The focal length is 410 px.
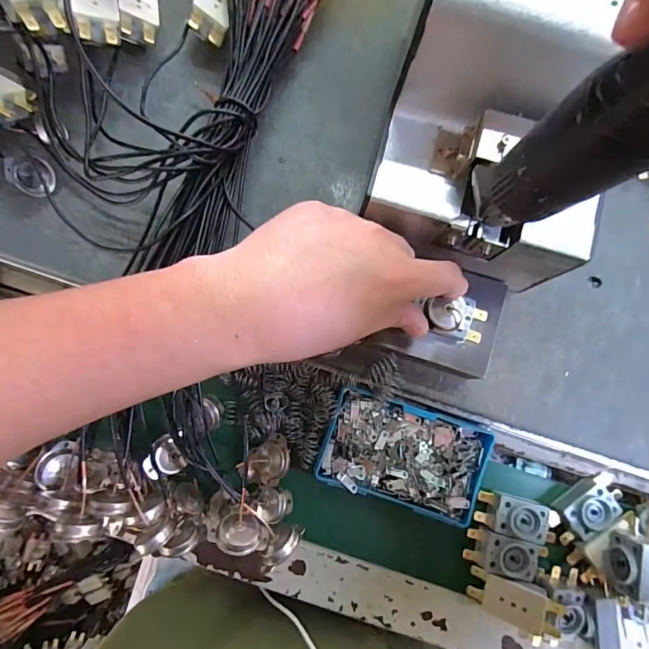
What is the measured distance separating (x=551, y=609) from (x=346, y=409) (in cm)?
19.3

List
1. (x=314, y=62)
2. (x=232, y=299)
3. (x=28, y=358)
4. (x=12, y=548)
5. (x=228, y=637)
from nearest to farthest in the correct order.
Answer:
(x=28, y=358) → (x=232, y=299) → (x=228, y=637) → (x=314, y=62) → (x=12, y=548)

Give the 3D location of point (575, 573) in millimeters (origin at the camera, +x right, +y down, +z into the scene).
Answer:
(181, 180, 302)

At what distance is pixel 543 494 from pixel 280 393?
21.7 cm

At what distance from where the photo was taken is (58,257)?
29.3cm

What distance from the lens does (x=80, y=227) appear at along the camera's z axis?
295 millimetres

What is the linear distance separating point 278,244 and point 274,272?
1.8cm

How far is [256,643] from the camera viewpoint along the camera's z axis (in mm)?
288

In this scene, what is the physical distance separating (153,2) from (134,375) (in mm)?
297

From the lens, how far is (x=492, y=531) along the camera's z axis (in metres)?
0.302

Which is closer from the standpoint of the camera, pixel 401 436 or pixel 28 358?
pixel 28 358

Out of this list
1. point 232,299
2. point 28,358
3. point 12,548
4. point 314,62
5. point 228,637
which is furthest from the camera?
point 12,548

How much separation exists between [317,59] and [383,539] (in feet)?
1.220

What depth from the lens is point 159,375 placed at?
166mm

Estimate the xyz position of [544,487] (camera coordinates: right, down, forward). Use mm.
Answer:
(170, 127, 325)

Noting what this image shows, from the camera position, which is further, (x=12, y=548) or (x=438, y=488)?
(x=12, y=548)

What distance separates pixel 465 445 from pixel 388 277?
16.6 cm

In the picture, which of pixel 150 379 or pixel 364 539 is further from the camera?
pixel 364 539

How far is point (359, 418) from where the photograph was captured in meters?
0.300

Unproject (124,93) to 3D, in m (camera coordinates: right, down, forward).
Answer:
(-0.152, -0.174, 0.313)

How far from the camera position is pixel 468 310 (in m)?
0.270

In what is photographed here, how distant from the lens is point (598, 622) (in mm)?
287

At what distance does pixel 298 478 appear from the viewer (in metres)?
0.307
